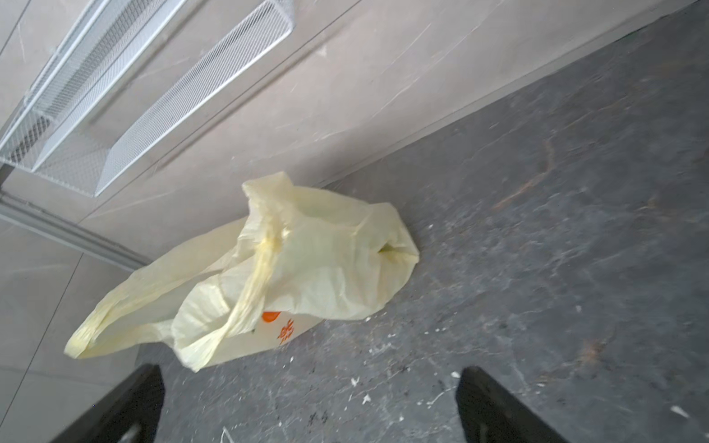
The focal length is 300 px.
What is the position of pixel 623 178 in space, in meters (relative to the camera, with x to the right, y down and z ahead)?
(0.285, -0.045, 0.370)

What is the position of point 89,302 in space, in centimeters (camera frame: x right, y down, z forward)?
(-66.3, 19.1, 68.3)

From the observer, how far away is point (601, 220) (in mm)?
362

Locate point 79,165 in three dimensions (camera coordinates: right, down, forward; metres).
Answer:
(-0.451, -0.086, 0.434)

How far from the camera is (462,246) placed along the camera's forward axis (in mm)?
420

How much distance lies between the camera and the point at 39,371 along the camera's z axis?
56.7cm

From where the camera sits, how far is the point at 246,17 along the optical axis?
377 millimetres

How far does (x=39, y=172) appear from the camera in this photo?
382 millimetres

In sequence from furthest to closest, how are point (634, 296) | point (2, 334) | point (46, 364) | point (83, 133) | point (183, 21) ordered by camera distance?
point (46, 364)
point (2, 334)
point (83, 133)
point (183, 21)
point (634, 296)

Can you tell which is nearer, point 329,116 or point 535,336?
point 535,336

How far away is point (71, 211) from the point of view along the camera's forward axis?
2.072ft

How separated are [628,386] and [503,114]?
331 millimetres

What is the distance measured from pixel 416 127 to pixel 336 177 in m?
0.171

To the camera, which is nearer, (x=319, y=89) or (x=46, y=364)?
(x=319, y=89)

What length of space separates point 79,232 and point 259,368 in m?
0.602

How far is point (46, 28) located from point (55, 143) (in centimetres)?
15.3

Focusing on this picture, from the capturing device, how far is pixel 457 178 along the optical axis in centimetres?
46.8

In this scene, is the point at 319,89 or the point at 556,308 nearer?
the point at 556,308

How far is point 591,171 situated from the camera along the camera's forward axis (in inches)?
15.27

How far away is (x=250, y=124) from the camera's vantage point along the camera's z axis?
0.511 meters

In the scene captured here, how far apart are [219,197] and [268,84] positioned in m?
0.293

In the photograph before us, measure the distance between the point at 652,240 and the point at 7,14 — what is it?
0.789m

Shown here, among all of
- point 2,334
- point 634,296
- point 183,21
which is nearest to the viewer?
point 634,296
